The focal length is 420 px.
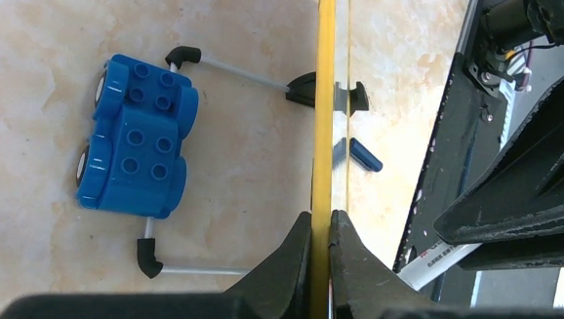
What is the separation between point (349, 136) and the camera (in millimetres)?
387

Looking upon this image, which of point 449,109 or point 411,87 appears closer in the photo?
point 411,87

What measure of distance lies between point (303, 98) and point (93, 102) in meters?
0.144

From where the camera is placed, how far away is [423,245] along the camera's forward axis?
419mm

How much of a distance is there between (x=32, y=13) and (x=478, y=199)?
26.5 centimetres

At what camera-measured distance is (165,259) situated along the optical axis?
0.915ft

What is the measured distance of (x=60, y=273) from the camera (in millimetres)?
247

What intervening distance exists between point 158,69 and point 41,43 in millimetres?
66

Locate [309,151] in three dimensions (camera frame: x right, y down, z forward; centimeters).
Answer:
(2.4, -0.7, 35.8)

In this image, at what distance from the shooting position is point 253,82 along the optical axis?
0.339 m

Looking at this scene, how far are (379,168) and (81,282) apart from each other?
10.08 inches

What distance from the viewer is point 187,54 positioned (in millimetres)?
306

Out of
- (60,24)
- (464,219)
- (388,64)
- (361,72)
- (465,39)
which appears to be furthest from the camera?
(465,39)

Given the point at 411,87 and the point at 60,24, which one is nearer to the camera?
the point at 60,24

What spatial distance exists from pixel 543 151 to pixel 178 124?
199mm

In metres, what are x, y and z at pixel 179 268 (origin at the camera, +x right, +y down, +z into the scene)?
(-0.067, 0.071, 0.281)

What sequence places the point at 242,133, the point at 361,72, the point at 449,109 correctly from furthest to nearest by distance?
the point at 449,109, the point at 361,72, the point at 242,133

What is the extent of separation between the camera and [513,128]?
0.555 metres

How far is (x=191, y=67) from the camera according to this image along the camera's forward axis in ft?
1.023

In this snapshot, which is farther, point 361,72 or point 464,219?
point 361,72

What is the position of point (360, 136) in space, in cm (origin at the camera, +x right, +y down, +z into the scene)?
(7.5, -2.2, 39.5)

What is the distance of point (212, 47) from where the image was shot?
0.324 m

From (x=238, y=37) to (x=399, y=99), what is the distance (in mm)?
188
